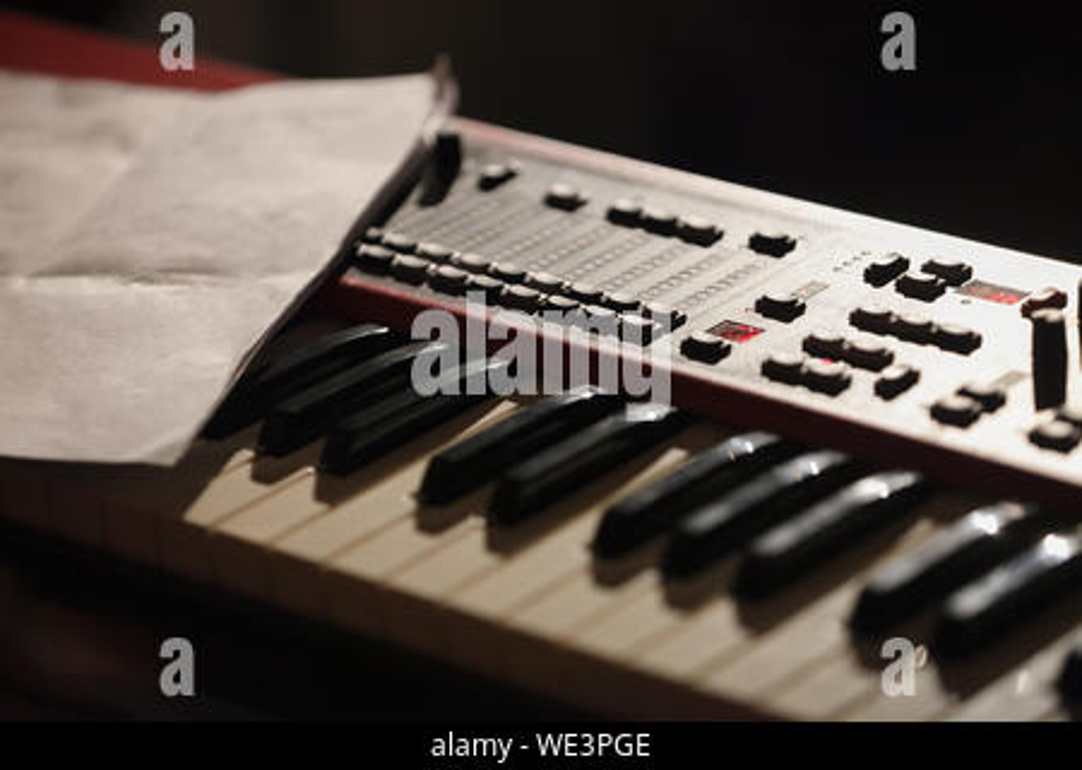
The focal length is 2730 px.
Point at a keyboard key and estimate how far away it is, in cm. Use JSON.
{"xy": [513, 441], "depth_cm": 98.1}
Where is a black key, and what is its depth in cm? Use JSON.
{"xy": [686, 492], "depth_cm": 93.9}
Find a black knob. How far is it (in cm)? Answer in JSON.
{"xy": [1049, 359], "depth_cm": 95.3}
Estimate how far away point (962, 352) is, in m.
0.998
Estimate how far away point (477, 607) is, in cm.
89.9
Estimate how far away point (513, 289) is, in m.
1.063
